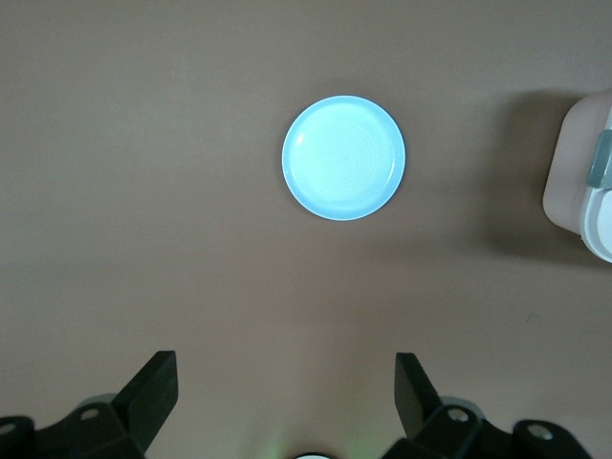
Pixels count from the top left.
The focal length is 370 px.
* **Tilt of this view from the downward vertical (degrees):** 13°
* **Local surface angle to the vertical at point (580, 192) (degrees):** 16°
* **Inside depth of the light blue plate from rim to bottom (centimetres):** 1.1 cm
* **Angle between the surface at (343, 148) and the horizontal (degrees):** 0°
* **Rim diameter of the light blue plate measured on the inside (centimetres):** 17.3 cm
